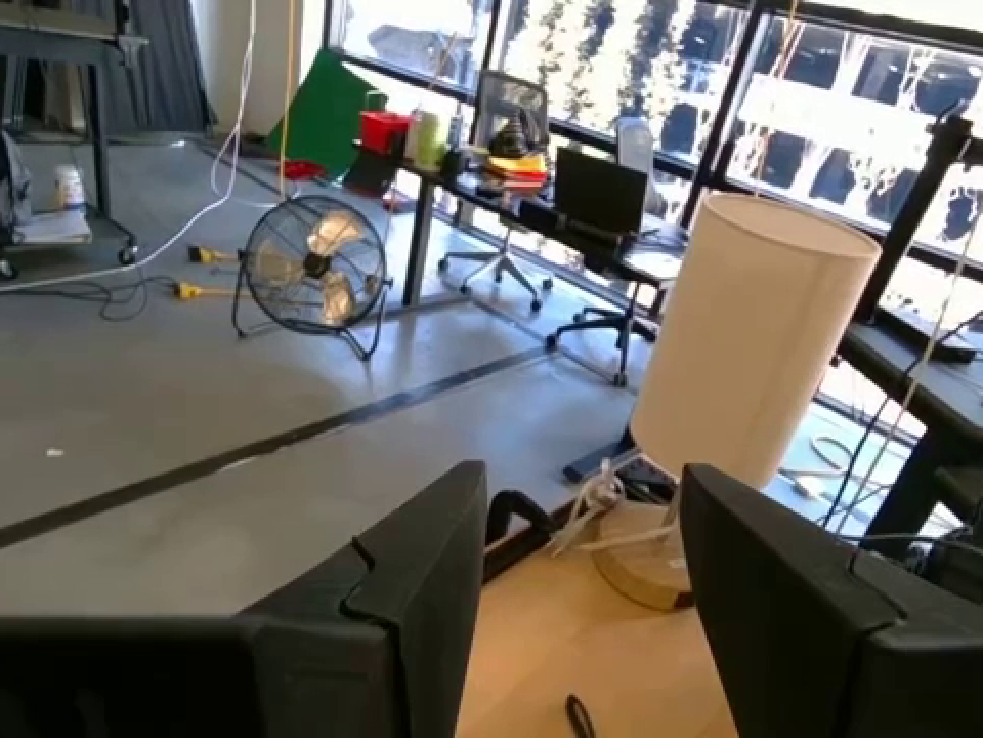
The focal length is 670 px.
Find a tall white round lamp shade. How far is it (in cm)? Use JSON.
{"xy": [781, 263], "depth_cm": 52.3}
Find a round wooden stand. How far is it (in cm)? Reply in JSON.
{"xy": [644, 566], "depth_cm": 71.9}
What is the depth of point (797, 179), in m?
3.21
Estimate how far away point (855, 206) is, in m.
3.09
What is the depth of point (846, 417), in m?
2.95
